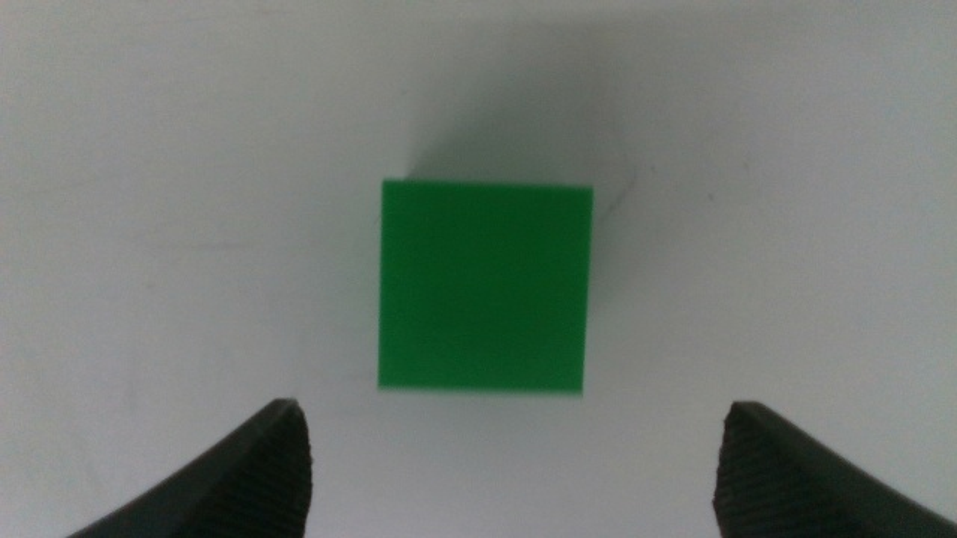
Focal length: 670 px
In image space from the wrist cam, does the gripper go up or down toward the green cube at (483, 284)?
Up.
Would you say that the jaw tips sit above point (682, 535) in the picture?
Yes.
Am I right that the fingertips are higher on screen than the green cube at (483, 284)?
No.
